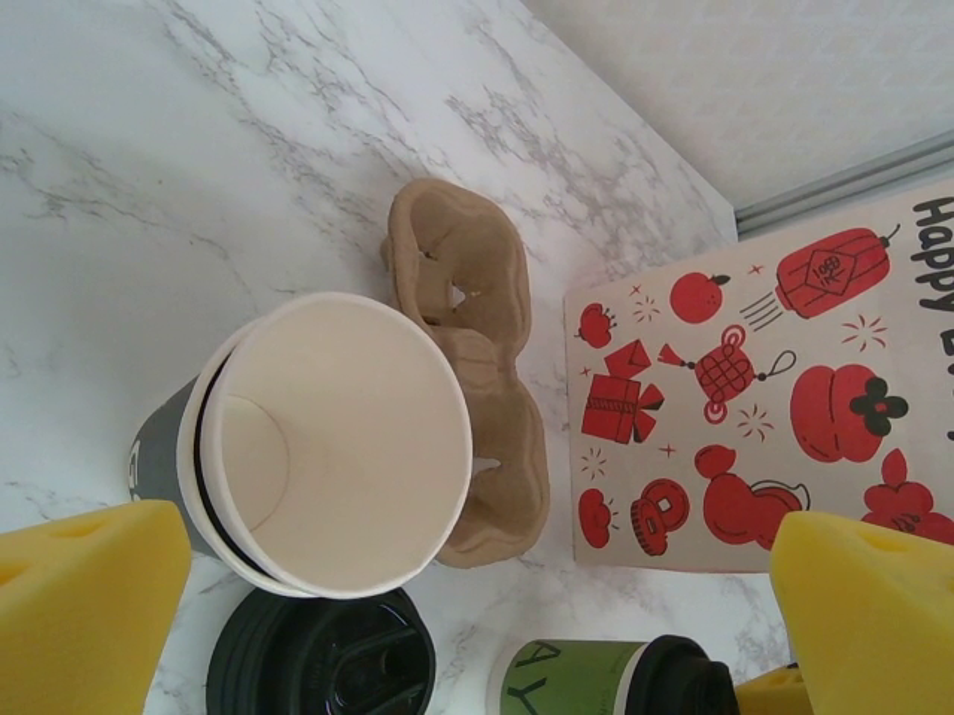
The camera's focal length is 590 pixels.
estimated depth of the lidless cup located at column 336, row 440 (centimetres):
24.2
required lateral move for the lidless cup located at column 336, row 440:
left
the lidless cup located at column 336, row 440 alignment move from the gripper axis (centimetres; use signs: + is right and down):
(-6.1, 7.7)
